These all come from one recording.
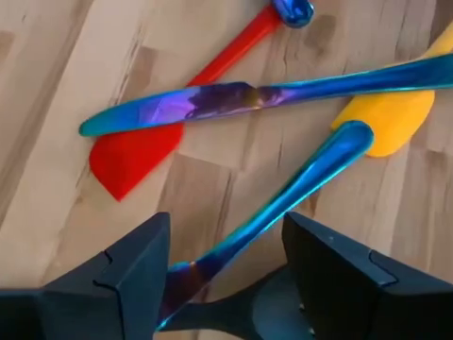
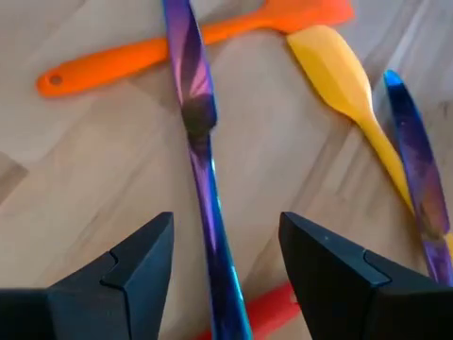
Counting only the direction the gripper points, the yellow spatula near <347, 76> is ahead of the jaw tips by 4.1 inches.
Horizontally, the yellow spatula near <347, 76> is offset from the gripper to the right.
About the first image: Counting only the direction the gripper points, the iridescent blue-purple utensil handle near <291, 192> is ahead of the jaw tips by 2.2 inches.
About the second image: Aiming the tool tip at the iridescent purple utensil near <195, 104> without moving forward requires 0.6 inches to the left and 1.2 inches up.
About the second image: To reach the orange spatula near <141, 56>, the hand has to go left.
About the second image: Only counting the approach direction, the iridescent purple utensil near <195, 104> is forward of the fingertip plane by 2.8 inches.
